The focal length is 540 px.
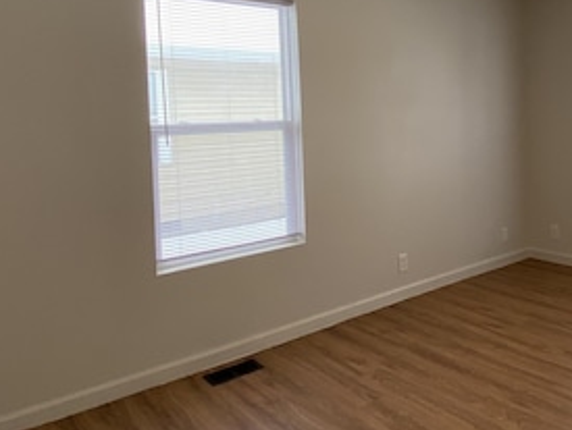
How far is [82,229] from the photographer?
9.45 feet

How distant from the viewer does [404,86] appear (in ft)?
12.8

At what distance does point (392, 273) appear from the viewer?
404cm

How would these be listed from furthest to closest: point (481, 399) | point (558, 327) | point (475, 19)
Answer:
point (475, 19), point (558, 327), point (481, 399)

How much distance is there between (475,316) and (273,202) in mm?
1571

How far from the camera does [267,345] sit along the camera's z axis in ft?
11.5

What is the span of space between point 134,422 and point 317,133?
185cm

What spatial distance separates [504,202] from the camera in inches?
185

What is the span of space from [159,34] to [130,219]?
3.24 ft

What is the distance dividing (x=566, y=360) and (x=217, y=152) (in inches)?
89.9

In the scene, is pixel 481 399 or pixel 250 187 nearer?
pixel 481 399

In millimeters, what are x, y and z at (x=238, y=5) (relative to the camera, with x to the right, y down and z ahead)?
(-269, -1270, 3181)

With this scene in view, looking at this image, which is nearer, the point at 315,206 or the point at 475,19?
the point at 315,206

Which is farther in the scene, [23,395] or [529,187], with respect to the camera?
[529,187]

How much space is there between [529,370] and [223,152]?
2084 mm

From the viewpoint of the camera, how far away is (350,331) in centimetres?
363

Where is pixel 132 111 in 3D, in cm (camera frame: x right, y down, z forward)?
(-76, -56, 291)

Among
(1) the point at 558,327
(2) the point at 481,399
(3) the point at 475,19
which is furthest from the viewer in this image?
(3) the point at 475,19

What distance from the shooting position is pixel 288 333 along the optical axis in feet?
11.7

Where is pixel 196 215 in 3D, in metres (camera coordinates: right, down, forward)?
(-0.47, -0.03, 3.23)

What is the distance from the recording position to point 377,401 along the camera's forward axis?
276 cm

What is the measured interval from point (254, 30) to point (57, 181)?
138cm

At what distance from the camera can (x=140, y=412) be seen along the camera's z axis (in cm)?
293
